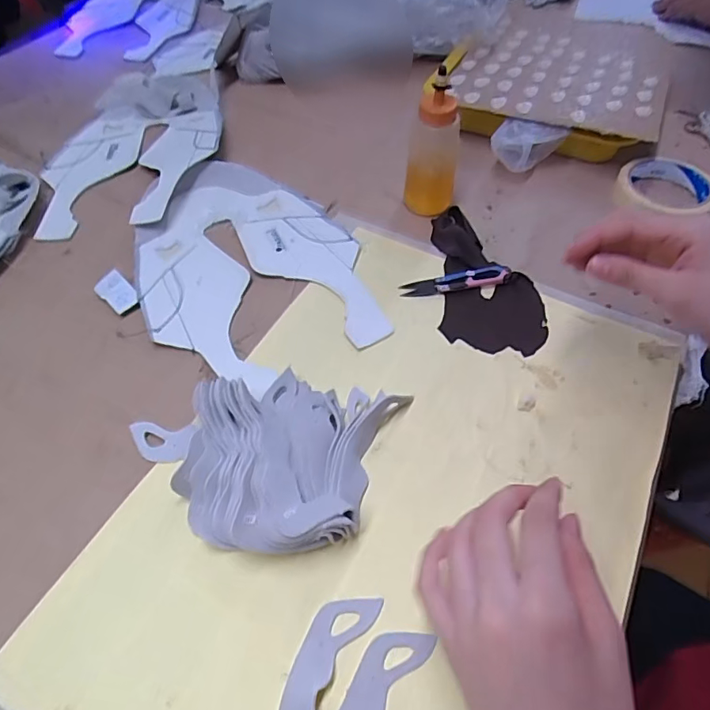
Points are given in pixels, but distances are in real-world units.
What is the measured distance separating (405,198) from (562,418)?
270mm

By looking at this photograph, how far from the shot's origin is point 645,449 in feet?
1.202

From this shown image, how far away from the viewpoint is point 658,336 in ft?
1.374

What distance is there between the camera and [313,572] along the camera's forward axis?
1.064 ft

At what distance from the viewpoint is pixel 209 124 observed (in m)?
0.585

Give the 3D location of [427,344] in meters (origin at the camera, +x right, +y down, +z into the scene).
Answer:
(0.062, -0.009, 0.423)

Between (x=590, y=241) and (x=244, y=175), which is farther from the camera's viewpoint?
(x=244, y=175)

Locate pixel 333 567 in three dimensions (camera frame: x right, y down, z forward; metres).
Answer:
(-0.013, 0.134, 0.325)

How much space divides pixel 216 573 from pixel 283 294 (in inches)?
9.32

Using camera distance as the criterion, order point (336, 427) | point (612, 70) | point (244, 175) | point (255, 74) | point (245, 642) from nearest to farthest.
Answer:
point (245, 642)
point (336, 427)
point (244, 175)
point (612, 70)
point (255, 74)

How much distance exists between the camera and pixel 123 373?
413mm

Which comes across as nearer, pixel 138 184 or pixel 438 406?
pixel 438 406

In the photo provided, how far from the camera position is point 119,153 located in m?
0.588

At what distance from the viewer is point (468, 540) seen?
0.818 ft

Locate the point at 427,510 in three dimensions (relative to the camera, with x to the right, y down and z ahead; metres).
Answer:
(0.050, 0.105, 0.346)

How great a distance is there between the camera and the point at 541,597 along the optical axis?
21.2cm

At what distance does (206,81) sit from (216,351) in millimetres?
423

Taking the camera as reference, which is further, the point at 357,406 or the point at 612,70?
the point at 612,70

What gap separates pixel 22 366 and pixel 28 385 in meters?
0.021

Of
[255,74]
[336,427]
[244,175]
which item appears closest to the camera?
[336,427]

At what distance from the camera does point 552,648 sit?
0.204m

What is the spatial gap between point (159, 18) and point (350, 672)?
0.936 meters

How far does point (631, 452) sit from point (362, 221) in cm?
31.9
